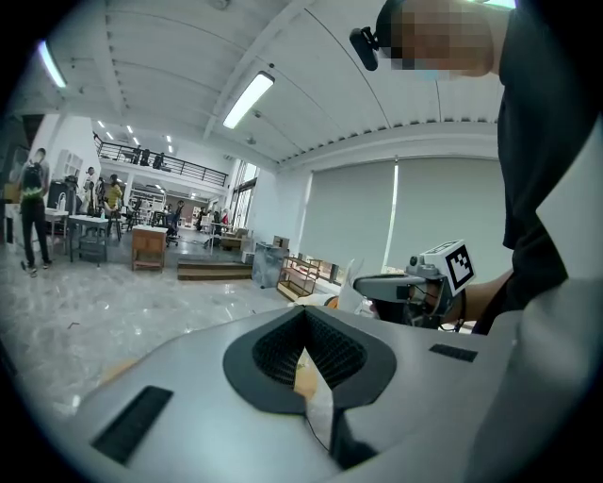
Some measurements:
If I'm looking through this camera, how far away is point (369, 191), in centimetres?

About 213 centimetres.

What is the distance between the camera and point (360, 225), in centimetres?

Roughly 222 centimetres from the viewpoint.

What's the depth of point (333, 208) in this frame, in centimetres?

Somewhere near 262 centimetres.

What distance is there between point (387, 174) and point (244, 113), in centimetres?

Around 225 centimetres.

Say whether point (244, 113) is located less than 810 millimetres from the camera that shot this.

nope

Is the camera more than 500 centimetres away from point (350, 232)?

nope

